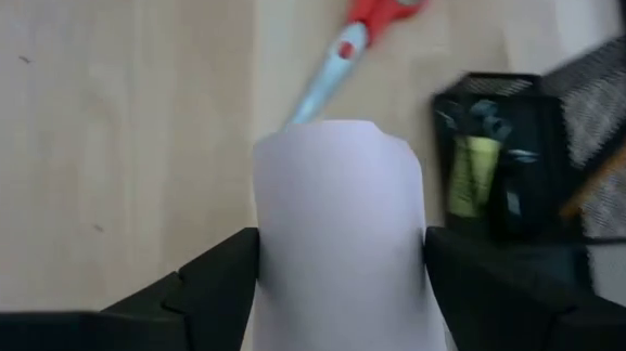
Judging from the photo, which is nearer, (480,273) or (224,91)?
(480,273)

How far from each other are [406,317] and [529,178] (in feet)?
0.556

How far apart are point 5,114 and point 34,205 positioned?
0.051 meters

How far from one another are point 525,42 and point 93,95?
0.299 m

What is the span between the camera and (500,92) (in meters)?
0.220

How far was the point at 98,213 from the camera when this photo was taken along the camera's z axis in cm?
18.2

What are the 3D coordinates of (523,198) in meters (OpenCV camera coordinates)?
(0.126, 0.014, 0.211)

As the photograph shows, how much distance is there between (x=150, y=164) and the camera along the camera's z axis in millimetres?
193

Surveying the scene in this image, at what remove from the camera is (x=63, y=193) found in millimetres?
180

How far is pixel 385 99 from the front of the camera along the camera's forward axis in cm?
23.4

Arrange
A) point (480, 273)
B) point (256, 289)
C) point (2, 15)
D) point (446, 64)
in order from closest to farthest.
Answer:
point (480, 273), point (256, 289), point (2, 15), point (446, 64)

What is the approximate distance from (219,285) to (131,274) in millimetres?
137

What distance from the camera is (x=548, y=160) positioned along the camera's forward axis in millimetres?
223

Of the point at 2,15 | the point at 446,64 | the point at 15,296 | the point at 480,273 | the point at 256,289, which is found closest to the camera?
the point at 480,273

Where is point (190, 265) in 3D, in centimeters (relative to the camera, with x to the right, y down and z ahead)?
(-2.7, 2.0, 7.6)

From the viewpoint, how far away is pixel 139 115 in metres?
0.196

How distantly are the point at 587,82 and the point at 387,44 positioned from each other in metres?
0.128

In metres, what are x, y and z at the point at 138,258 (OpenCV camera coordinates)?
(-0.093, 0.044, 0.183)

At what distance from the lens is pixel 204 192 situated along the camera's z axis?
0.646ft

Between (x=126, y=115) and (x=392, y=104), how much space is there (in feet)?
0.533

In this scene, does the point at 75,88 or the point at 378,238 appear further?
the point at 75,88

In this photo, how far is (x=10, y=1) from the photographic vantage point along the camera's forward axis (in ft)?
0.623

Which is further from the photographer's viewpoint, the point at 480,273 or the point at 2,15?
the point at 2,15
